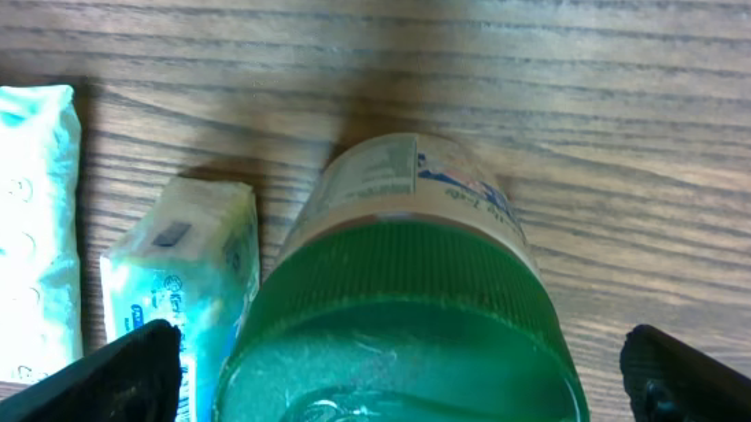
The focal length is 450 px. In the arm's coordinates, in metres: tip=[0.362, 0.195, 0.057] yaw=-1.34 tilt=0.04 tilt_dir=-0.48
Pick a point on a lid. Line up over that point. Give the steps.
Lid: pixel (404, 337)
Spot straight below the gripper: (409, 214)
Error right in the picture ≈ -0.002 m
Error up in the picture ≈ 0.022 m (measured in the arm's xy plane; from this camera angle, the point appears below the landing spot)
Picture right, in the arm's axes = (cos(yaw), sin(yaw)) = (cos(-1.34), sin(-1.34)) = (0.229, -0.973)
Picture up, in the arm's axes = (-sin(yaw), cos(yaw)) = (0.973, 0.229)
Move = error right × picture right + error up × picture up = -0.002 × (0.229, -0.973) + 0.022 × (0.973, 0.229) = (0.021, 0.007) m
Goal = tip + move = (0.362, 0.195) + (0.021, 0.007) = (0.383, 0.202) m
Distance to move = √(0.021² + 0.007²) = 0.022 m
Already lined up (within 0.02 m)? 0.022 ≥ 0.02, so no
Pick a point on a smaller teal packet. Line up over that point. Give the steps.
Smaller teal packet: pixel (184, 276)
Spot straight below the gripper: (409, 214)
Error right in the picture ≈ -0.055 m
Error up in the picture ≈ 0.008 m (measured in the arm's xy plane; from this camera angle, the point appears below the landing spot)
Picture right, in the arm's axes = (cos(yaw), sin(yaw)) = (cos(-1.34), sin(-1.34)) = (0.229, -0.973)
Picture up, in the arm's axes = (-sin(yaw), cos(yaw)) = (0.973, 0.229)
Move = error right × picture right + error up × picture up = -0.055 × (0.229, -0.973) + 0.008 × (0.973, 0.229) = (-0.005, 0.055) m
Goal = tip + move = (0.362, 0.195) + (-0.005, 0.055) = (0.357, 0.250) m
Distance to move = √((-0.005)² + 0.055²) = 0.055 m
Already lined up (within 0.02 m)? 0.055 ≥ 0.02, so no
